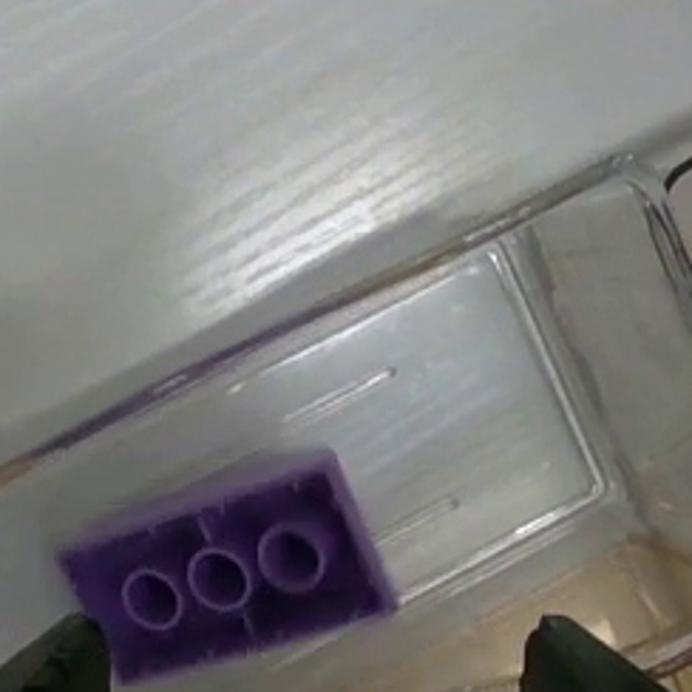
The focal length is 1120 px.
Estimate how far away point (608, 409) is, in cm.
24.7
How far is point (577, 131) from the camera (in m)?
0.24
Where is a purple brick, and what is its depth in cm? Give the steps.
Pixel: (248, 560)
Edge pixels: (82, 608), (362, 525)
Size in pixels = sqrt((362 - 82)^2 + (608 - 525)^2) = 292 px
Actual size ≈ 5.8 cm
Depth = focal length * actual size / size in pixels = 1120 * 5.8 / 292 = 22.2 cm
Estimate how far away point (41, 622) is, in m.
0.23
